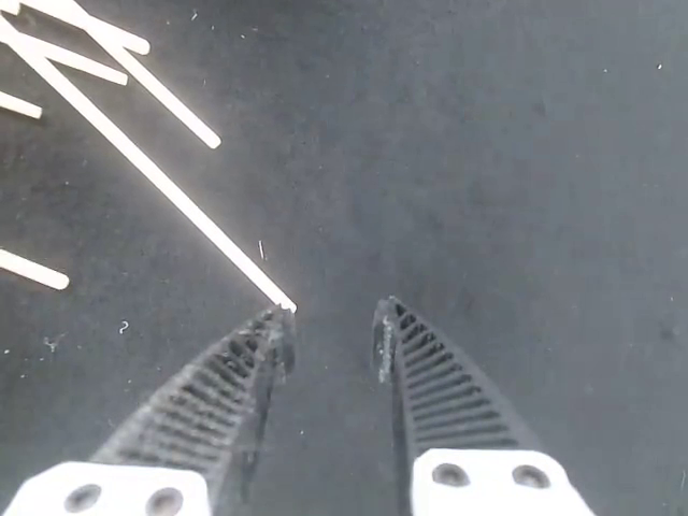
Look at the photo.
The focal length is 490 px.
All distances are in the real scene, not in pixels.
Measured point to point, the spot at (360, 385) and the spot at (543, 321) are 11.0cm apart.
The spot at (251, 413) lies at roughly 9.6cm from the camera.
Of the spot at (543, 321) and the spot at (101, 267), nearest the camera position is the spot at (101, 267).
Of the spot at (663, 382) and the spot at (360, 385), the one nearer the lens is the spot at (360, 385).
The depth of the spot at (491, 76) is 26.2cm.
From where the picture was taken, the spot at (387, 79) is about 24.3cm away.
The distance from the spot at (101, 267) to the spot at (663, 382) is 31.3cm.
